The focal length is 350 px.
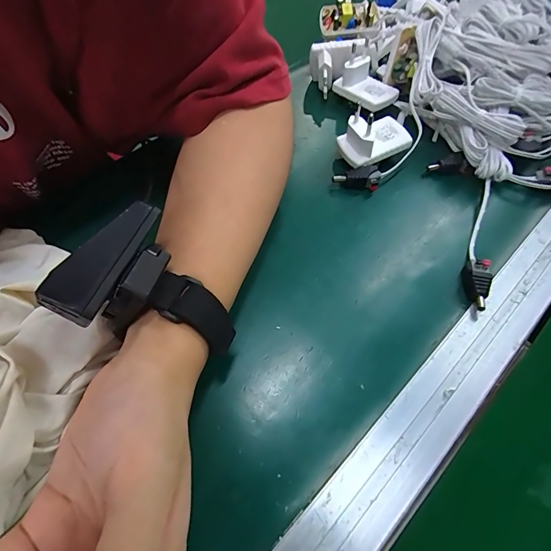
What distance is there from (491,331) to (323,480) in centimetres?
16.0

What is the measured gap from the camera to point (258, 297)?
0.255 m

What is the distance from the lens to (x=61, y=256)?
0.816ft

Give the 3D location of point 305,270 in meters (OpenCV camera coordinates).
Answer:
(0.023, -0.004, 0.268)

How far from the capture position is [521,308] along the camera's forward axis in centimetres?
26.0

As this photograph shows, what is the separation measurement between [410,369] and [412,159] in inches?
7.57

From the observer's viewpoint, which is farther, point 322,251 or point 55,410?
point 322,251

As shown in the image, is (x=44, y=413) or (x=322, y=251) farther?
(x=322, y=251)

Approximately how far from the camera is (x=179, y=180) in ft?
0.788

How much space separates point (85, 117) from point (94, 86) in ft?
0.096

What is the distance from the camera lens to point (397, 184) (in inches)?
12.35

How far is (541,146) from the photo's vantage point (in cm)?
30.7

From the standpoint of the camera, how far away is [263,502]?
0.192 meters

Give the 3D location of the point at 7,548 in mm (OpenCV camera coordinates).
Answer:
(-108, 110, 141)

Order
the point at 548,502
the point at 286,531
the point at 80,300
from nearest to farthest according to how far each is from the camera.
the point at 80,300 < the point at 286,531 < the point at 548,502

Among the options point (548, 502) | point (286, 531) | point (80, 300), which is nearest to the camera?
point (80, 300)

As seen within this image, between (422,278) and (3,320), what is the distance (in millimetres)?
277

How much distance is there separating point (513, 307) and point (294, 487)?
20.6 cm

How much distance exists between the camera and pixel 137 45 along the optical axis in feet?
0.638

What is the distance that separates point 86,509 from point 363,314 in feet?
0.630

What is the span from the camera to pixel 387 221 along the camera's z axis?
0.294 m

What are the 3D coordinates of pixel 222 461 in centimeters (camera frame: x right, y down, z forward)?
(-3.1, 10.7, 20.2)

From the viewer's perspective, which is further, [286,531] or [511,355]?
[511,355]
